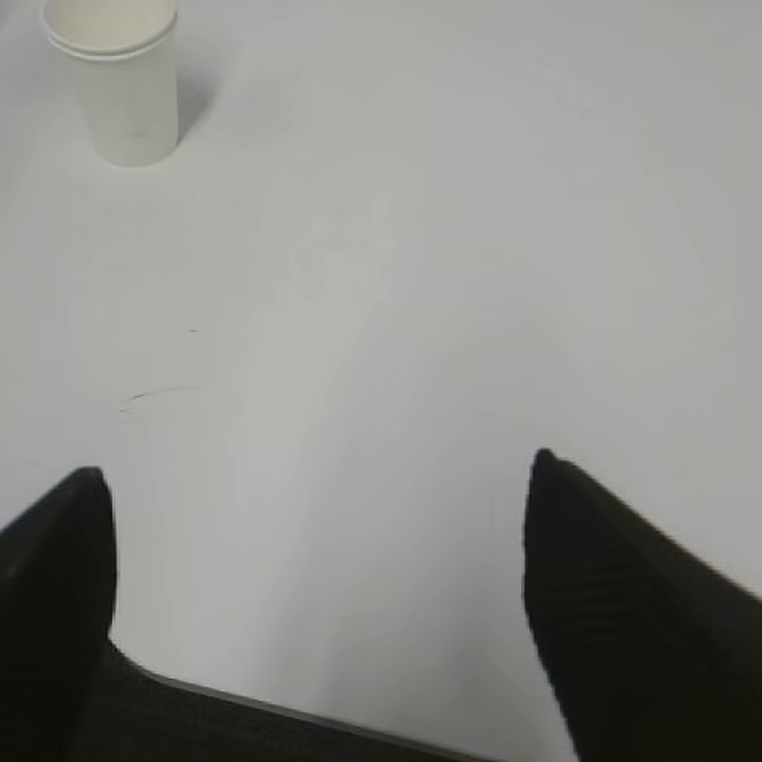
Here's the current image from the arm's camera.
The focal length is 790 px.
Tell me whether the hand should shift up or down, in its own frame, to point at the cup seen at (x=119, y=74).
up
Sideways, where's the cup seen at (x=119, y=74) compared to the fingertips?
4.0 inches to the left
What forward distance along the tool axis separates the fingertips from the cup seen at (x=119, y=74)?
about 13.6 inches
